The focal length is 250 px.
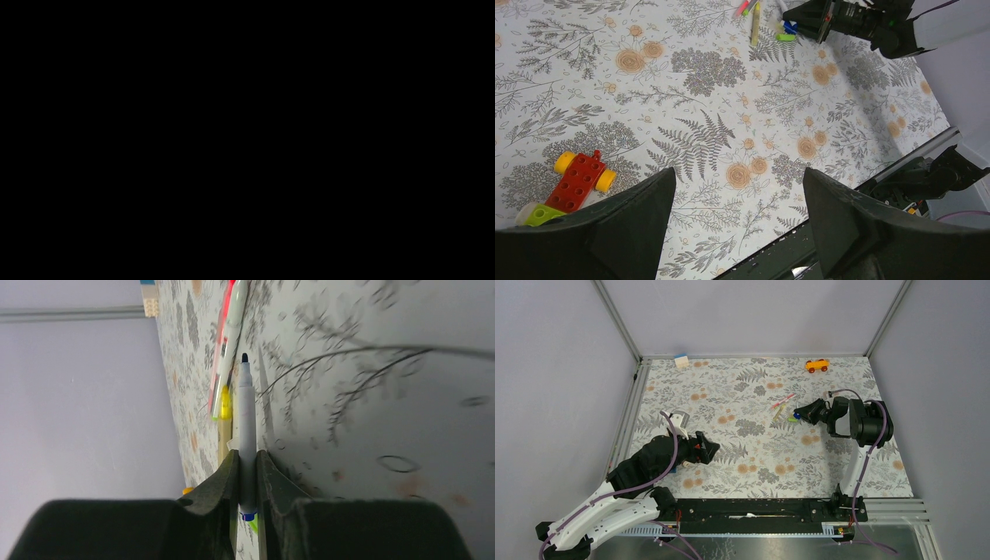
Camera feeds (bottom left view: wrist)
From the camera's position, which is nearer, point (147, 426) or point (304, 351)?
point (304, 351)

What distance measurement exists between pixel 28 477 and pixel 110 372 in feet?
1.305

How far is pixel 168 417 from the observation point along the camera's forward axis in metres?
0.893

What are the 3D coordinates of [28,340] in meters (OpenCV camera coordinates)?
(-0.650, -0.242, 0.733)

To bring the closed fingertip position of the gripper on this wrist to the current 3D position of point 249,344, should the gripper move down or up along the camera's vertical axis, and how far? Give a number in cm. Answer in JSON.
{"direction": "up", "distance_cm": 6.3}

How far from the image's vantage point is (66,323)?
30.09 inches

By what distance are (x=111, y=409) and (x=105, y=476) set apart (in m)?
0.224

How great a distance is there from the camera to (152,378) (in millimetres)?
867

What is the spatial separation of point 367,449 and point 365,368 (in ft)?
0.078

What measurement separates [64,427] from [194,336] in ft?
2.413

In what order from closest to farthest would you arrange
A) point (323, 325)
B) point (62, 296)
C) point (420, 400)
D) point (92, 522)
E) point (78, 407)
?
point (92, 522), point (420, 400), point (323, 325), point (62, 296), point (78, 407)

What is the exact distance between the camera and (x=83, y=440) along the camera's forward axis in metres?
0.801

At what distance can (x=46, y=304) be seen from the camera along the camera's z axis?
0.706 metres

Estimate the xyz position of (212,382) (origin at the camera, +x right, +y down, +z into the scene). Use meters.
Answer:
(-0.030, -0.033, 0.201)

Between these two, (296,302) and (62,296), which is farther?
(62,296)

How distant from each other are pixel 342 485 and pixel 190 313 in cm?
25.4

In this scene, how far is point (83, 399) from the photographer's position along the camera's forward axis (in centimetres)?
79.4

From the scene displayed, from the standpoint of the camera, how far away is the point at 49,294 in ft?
2.153

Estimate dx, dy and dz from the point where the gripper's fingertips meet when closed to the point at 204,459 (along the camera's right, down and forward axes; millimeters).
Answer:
(-64, 35, 214)

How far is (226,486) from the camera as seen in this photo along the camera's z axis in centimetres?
8.8

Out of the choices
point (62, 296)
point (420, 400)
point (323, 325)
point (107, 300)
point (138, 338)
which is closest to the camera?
point (420, 400)

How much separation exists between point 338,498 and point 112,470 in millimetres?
902

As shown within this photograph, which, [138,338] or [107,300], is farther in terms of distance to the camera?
[138,338]

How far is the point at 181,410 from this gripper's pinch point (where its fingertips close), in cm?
41.7

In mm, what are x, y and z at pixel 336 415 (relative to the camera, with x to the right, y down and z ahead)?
(30, -2, 86)

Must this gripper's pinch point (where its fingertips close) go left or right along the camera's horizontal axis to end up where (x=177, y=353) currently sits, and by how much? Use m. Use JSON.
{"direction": "left", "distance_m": 0.123}

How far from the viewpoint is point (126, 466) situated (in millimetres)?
853
